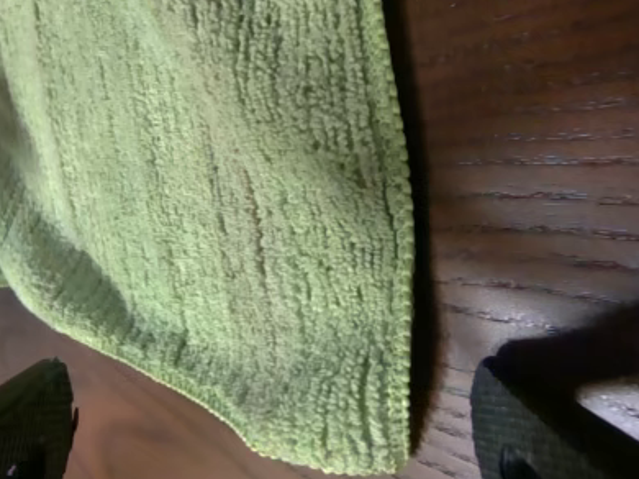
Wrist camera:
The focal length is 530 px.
[request] I need to know whether the green cloth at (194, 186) is less than 4 centimeters from the hand's fingertips. (yes/no)
[reply] no
